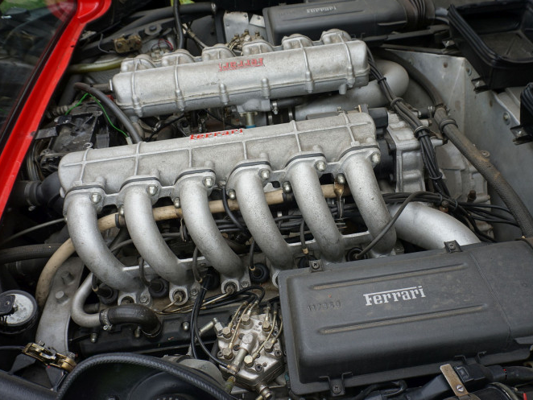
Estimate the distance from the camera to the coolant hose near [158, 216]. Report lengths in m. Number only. 0.863
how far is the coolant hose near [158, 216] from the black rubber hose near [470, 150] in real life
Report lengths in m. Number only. 0.583
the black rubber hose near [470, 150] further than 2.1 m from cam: no
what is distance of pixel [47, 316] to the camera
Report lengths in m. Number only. 0.850
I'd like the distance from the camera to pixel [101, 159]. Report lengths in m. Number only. 0.876
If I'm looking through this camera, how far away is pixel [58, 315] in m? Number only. 0.852
